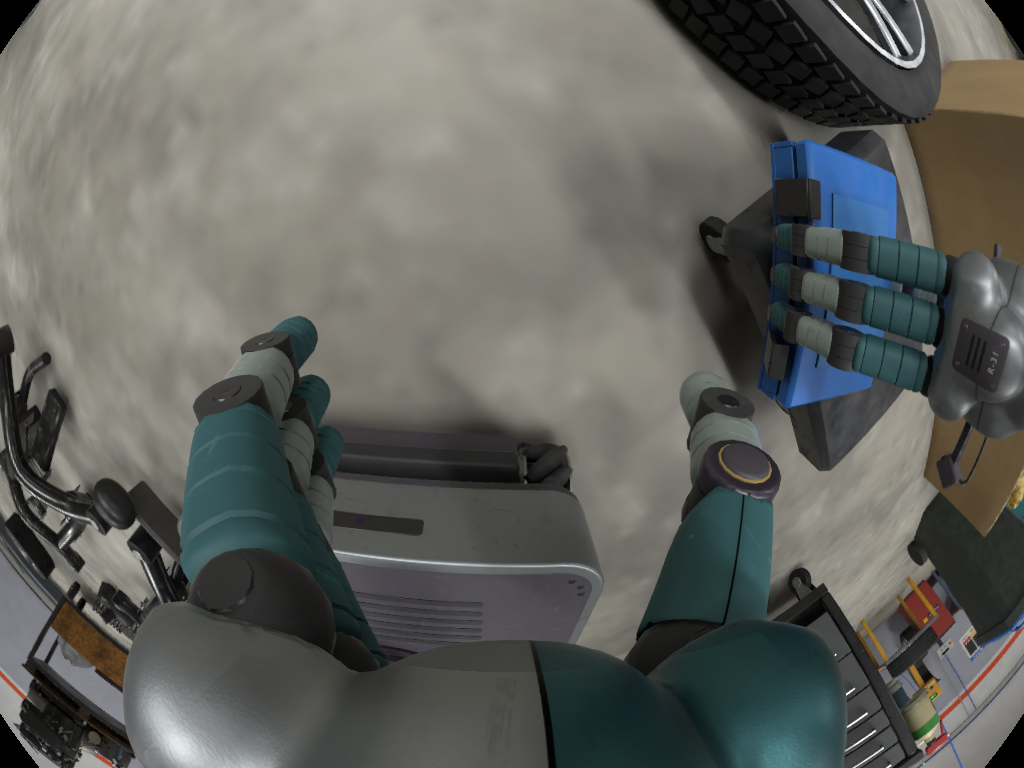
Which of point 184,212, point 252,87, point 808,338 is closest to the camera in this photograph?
point 808,338

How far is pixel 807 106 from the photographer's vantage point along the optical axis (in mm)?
304

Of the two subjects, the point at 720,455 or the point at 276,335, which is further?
the point at 276,335

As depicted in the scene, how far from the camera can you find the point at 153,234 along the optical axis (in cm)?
38.3

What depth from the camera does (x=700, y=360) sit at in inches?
21.63

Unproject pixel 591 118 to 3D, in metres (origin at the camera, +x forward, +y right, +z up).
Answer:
(0.390, 0.105, 0.351)

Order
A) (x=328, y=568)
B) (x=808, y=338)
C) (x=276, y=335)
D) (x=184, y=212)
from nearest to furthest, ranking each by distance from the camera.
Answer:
(x=328, y=568) → (x=276, y=335) → (x=808, y=338) → (x=184, y=212)

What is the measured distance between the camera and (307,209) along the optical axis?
41.5 cm

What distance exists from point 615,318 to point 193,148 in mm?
736

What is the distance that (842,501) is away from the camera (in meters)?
0.793

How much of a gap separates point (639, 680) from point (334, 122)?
1.879ft

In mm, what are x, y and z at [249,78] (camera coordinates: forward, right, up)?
(308, -392, 456)

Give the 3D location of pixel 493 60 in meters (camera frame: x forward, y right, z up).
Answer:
(0.348, -0.024, 0.422)

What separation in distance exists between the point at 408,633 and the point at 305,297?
1.581 ft

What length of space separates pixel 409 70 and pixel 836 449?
823 mm

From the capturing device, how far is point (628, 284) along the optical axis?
492mm

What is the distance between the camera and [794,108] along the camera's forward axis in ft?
1.084

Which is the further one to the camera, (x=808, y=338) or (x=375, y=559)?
(x=375, y=559)

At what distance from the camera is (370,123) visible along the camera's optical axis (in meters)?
0.374

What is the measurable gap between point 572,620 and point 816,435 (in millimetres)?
428

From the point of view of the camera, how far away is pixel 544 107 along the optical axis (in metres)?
0.382

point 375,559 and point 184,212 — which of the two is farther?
point 184,212

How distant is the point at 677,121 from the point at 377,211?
43.8 cm
